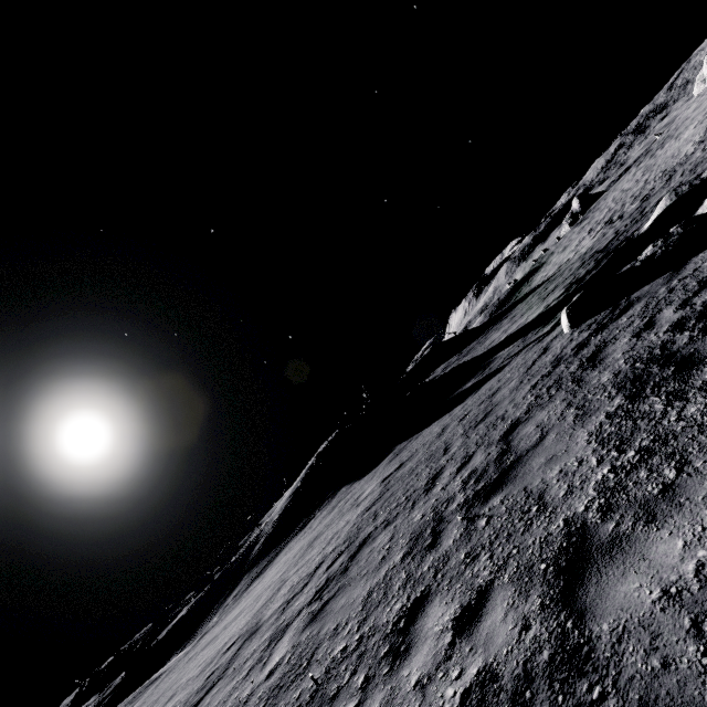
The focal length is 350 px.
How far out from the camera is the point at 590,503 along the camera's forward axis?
3.56 metres

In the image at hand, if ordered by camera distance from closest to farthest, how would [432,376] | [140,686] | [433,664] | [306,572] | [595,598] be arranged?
[595,598] → [433,664] → [306,572] → [140,686] → [432,376]

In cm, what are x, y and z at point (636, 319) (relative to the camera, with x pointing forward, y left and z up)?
(712, -571, 68)

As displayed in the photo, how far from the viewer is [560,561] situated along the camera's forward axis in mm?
3207

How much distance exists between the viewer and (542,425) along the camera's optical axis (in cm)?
605

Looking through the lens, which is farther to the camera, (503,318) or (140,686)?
(503,318)

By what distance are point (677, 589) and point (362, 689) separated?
325 centimetres

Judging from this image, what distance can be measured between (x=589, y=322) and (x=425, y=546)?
797cm

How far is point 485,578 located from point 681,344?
13.8 ft

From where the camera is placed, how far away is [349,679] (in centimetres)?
411

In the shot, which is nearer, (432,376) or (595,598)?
(595,598)

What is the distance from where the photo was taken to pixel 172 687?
11.2 meters

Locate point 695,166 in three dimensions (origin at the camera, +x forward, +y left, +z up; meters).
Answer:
(26.48, -25.62, 14.03)

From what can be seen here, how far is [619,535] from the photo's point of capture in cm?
297

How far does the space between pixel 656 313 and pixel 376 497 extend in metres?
8.42

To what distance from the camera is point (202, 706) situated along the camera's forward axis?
728 centimetres

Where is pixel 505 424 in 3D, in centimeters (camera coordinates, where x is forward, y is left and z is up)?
(761, -327, -153)

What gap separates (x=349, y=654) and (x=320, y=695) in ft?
1.68

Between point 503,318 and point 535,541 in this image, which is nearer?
point 535,541

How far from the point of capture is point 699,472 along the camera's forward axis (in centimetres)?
289

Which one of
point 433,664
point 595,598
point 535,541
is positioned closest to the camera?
point 595,598

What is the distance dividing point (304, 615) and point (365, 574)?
5.79ft

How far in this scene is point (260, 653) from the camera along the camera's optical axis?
7.23 metres
